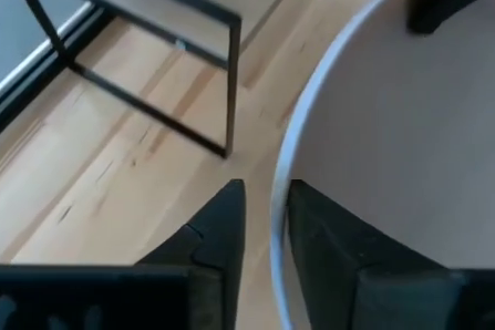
Should the hand be moved left or right to match up with the white plate at (439, 132)?
Right.

In this picture, how far from the camera is the white plate at (439, 132), in m? A rough figure will do.
~0.15 m.

